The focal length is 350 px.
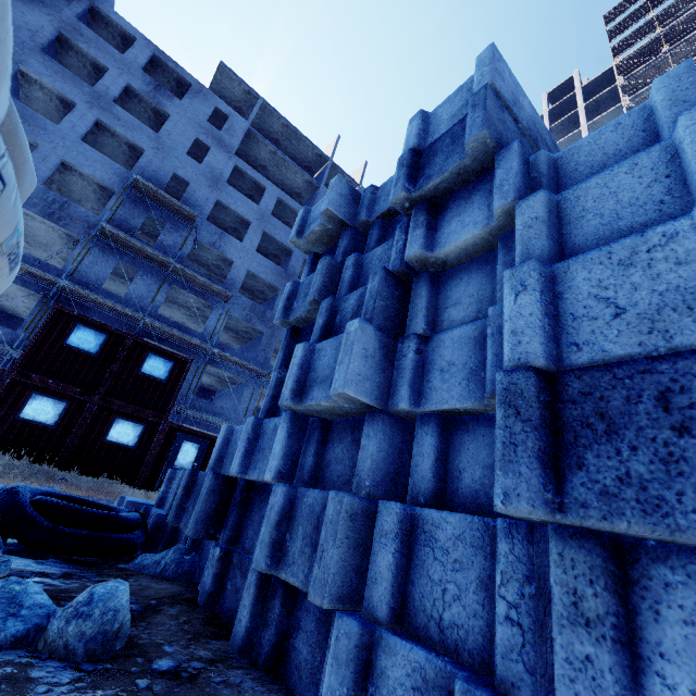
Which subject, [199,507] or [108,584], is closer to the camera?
[108,584]

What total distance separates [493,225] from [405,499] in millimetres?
1254

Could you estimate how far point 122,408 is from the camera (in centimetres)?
1263

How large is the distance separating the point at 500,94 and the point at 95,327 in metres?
14.9

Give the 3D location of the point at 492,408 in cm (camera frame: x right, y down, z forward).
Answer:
(53, 22, 129)

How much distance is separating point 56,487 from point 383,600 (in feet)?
27.1

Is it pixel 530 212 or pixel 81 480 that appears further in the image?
pixel 81 480

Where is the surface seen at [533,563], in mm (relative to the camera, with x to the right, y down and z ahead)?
(472, 550, 886)

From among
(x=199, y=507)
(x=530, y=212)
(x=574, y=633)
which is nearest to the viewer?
(x=574, y=633)

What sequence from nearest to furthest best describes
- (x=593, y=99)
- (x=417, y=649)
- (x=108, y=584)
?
(x=417, y=649) → (x=108, y=584) → (x=593, y=99)

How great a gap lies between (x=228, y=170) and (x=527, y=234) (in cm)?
3091

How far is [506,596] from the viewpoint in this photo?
2.95 feet

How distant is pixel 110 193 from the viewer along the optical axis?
22672mm

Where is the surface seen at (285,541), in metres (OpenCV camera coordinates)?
(-0.29, 0.90, 1.61)

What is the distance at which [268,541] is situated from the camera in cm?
162

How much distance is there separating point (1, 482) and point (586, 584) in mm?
8654

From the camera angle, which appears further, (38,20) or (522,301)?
(38,20)

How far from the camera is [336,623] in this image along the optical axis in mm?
1184

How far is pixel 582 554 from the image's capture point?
789 millimetres

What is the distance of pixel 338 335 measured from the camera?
6.05 feet

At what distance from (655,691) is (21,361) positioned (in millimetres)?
15366

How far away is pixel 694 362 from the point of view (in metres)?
0.74

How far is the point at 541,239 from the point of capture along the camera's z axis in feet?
3.93
